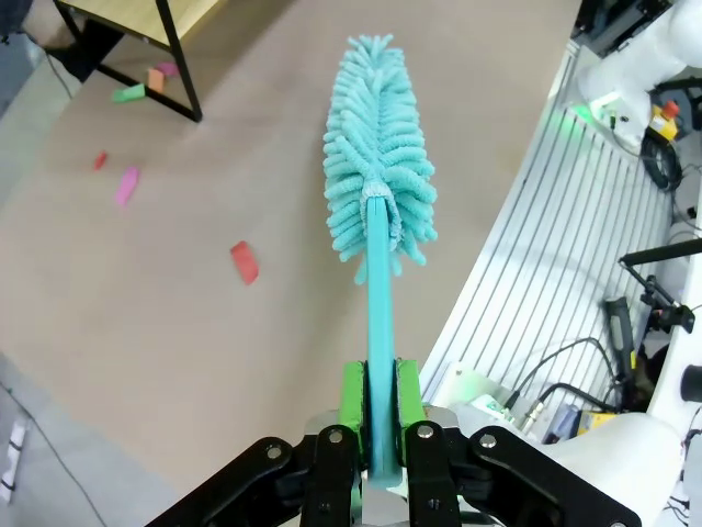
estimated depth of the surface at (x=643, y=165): 77.4 centimeters
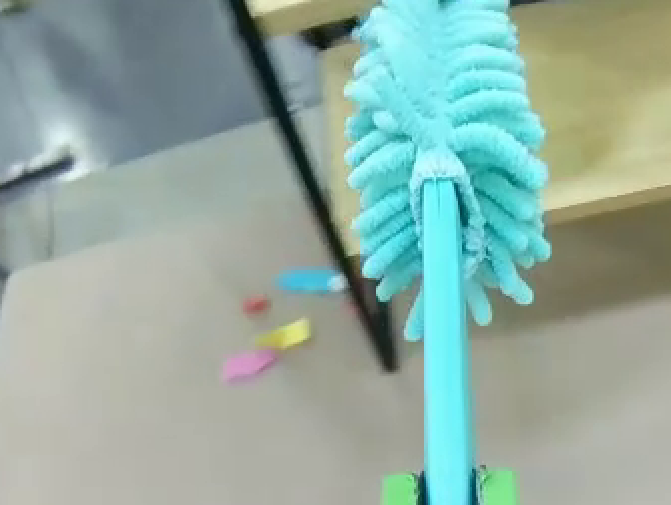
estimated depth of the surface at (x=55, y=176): 229.4 centimeters
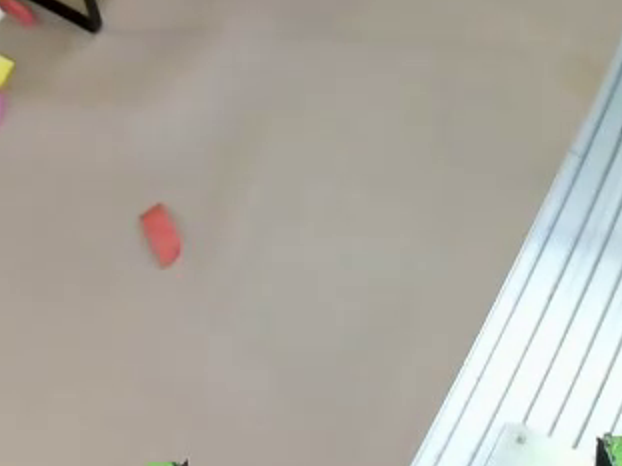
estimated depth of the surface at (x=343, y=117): 58.4 centimeters
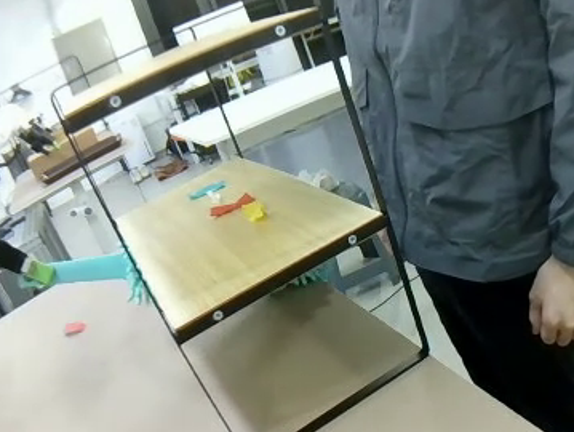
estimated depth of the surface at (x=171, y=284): 52.1 centimeters
